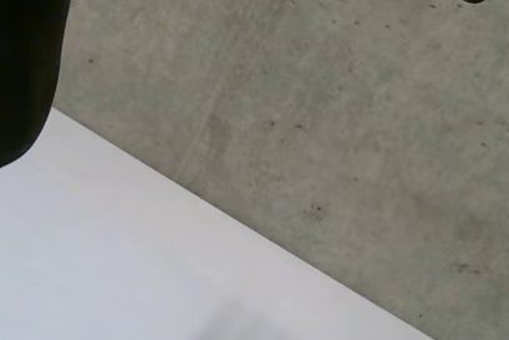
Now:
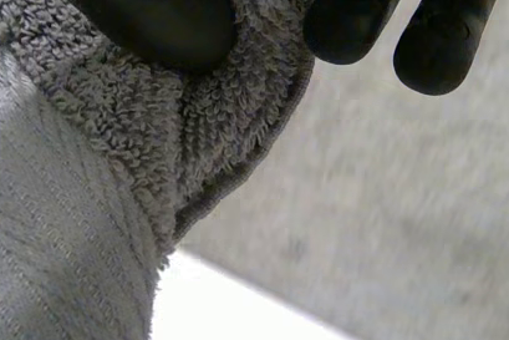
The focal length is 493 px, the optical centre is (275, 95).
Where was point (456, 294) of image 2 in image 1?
[454, 263]
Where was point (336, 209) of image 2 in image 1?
[357, 181]
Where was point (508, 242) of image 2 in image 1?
[505, 222]
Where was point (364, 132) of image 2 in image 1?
[390, 115]
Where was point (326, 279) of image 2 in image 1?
[341, 241]
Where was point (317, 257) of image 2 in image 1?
[335, 221]
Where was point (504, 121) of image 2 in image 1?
out of view
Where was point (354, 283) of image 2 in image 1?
[365, 246]
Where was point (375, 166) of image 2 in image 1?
[397, 146]
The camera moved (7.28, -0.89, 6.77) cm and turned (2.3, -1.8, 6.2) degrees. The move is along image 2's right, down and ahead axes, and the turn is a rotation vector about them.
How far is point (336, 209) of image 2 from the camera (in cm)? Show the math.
Same point in image 1: (357, 181)
Lens distortion: small
Corrected for the turn = (357, 181) rotated by (-2.3, 1.8, -6.2) degrees = (384, 192)
Disparity in x = 384 − 336 = 48 px
Pixels from centre = 384 − 275 = 109 px
Depth = (focal length × move right − pixels from centre × move ahead) / disparity = (493 × 7.28 − 109 × 6.77) / 48 = (3589.04 − 737.93) / 48 = 2851.11 / 48 = 59.4 cm
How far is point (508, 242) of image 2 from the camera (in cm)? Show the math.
Same point in image 1: (505, 222)
Lens distortion: small
Corrected for the turn = (505, 222) rotated by (-2.3, 1.8, -6.2) degrees = (541, 218)
Disparity in x = 541 − 508 = 33 px
Pixels from centre = 541 − 275 = 266 px
Depth = (focal length × move right − pixels from centre × move ahead) / disparity = (493 × 7.28 − 266 × 6.77) / 33 = (3589.04 − 1800.82) / 33 = 1788.22 / 33 = 54.2 cm
